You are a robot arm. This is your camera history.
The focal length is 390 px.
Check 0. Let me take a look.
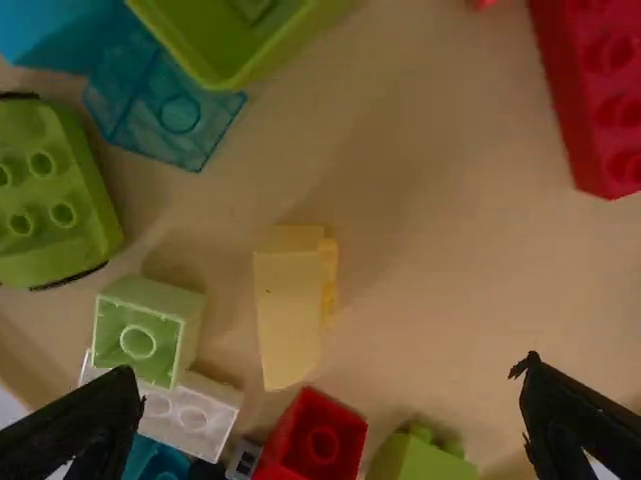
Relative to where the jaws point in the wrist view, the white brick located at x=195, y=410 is 5.7 centimeters down.
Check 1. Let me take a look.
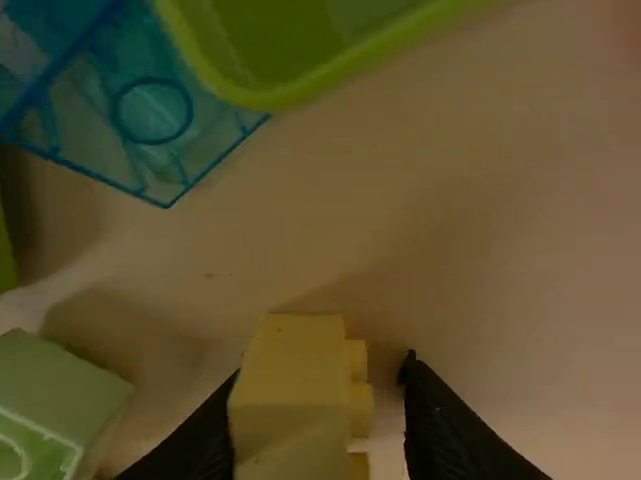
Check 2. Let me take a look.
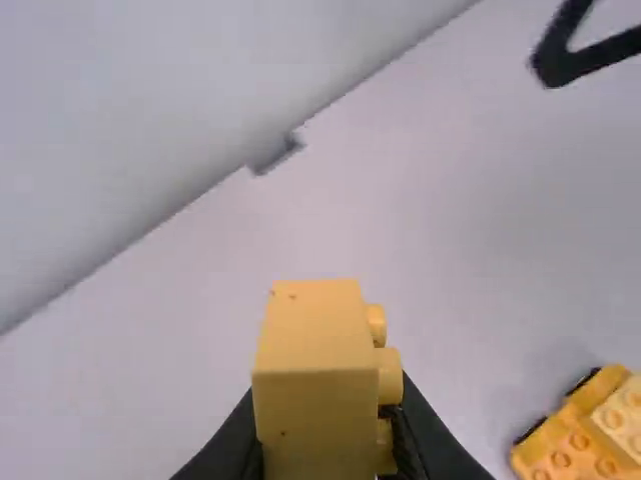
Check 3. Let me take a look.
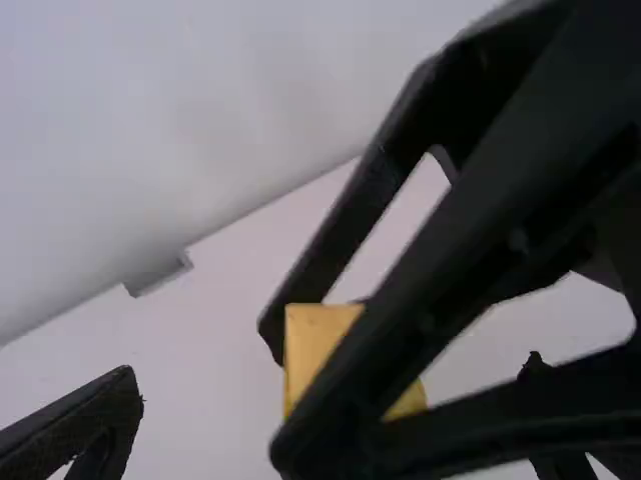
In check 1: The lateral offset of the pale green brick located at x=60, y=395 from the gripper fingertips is 5.9 centimeters left.
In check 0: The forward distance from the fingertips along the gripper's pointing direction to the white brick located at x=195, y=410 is 4.1 centimeters.
